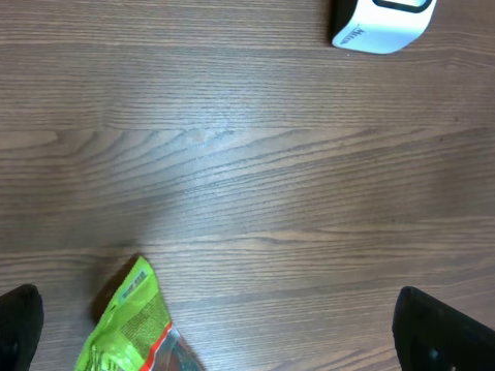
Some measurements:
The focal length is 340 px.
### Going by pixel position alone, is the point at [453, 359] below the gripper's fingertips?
Yes.

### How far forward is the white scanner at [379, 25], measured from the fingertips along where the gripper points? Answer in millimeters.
The white scanner at [379, 25] is 314 mm ahead.

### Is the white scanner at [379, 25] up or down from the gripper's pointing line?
Go up.

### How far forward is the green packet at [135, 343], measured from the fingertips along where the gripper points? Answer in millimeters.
The green packet at [135, 343] is 141 mm ahead.

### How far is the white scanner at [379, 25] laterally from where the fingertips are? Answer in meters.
It's 0.172 m to the right.

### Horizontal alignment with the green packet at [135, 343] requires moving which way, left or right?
It's left for the green packet at [135, 343].

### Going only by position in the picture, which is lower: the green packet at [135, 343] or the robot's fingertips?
The green packet at [135, 343] is lower in the picture.

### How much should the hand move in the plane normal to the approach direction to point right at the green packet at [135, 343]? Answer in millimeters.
Move 72 mm to the left and 194 mm down.

